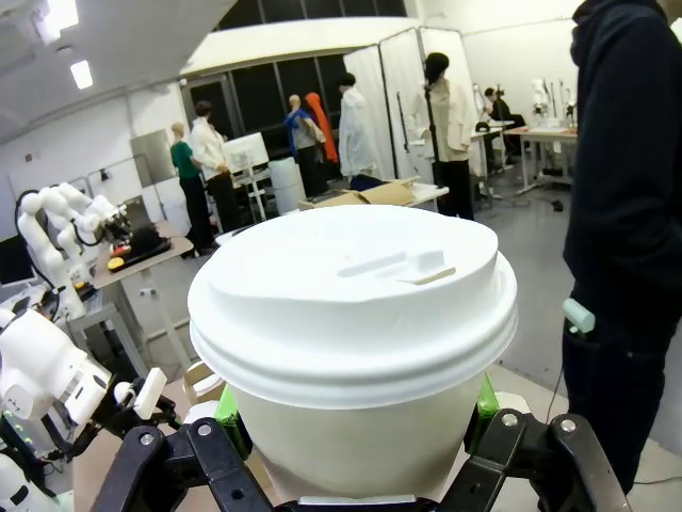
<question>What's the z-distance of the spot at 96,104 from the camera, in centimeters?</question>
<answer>The spot at 96,104 sits about 474.8 cm away.</answer>
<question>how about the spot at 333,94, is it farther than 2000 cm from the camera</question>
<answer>No.</answer>
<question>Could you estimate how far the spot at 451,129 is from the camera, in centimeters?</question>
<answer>The spot at 451,129 sits about 302.3 cm away.</answer>
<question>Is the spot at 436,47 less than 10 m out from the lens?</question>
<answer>Yes.</answer>
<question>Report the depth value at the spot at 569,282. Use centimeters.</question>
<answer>Its depth is about 253.6 cm.</answer>
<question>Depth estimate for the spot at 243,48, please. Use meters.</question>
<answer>It's 5.634 m away.</answer>
